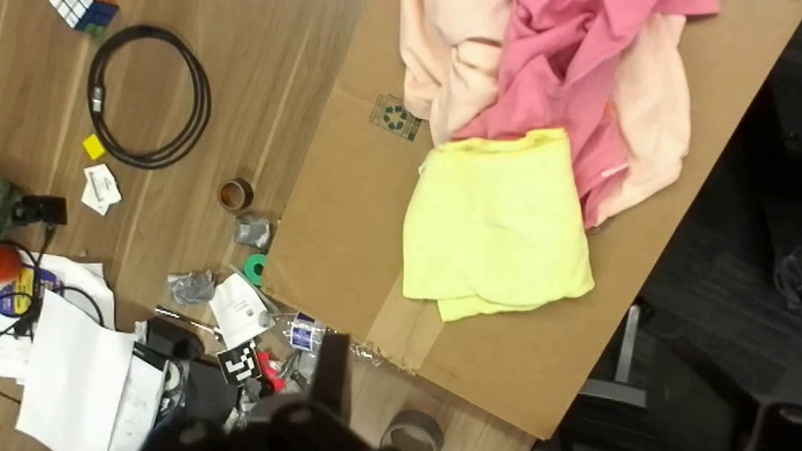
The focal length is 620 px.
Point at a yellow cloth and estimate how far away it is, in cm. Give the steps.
Position in the image: (495, 244)
Opposite edges: (403, 238), (580, 213)
Size in the image = sqrt((580 - 403)**2 + (238 - 213)**2) = 179 px
Physical size ~ 16.9 cm
Depth = focal length * physical size / size in the image = 620 * 16.9 / 179 = 58.5 cm
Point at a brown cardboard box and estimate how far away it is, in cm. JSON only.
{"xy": [514, 359], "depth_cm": 63.6}
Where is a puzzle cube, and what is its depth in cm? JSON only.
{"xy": [83, 2], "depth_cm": 91.8}
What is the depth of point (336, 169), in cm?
64.8
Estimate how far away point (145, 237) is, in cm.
103.7
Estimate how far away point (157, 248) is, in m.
1.03
